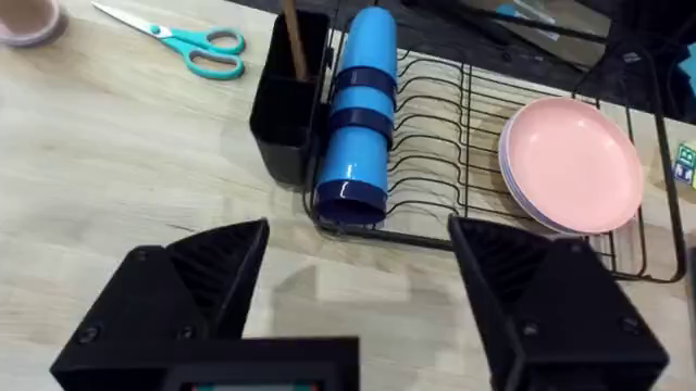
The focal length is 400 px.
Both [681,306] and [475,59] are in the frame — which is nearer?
[681,306]

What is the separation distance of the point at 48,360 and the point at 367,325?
306 mm

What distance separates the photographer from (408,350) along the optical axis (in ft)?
1.396

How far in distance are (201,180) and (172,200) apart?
38mm

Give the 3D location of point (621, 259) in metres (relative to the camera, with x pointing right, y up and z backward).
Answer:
(0.340, -0.088, -0.502)

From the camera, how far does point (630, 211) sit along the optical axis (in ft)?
1.498

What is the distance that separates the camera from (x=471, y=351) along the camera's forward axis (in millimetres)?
436

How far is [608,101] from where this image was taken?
167.0cm

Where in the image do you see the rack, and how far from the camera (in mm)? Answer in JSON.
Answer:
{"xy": [467, 141], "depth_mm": 523}

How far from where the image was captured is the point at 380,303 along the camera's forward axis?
437 millimetres

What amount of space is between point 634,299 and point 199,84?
59.7cm

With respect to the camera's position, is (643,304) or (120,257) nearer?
(120,257)

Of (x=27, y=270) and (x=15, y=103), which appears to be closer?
(x=27, y=270)

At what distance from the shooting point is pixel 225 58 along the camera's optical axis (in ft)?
1.636

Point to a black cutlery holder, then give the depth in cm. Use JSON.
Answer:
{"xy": [285, 109], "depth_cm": 41.9}

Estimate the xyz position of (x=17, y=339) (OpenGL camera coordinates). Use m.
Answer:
(-0.316, -0.142, -0.375)

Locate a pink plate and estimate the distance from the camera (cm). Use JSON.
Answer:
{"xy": [571, 163], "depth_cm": 49.8}

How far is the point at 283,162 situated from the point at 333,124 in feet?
0.243

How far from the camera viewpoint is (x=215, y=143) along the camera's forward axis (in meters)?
0.469

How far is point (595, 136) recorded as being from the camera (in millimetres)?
505
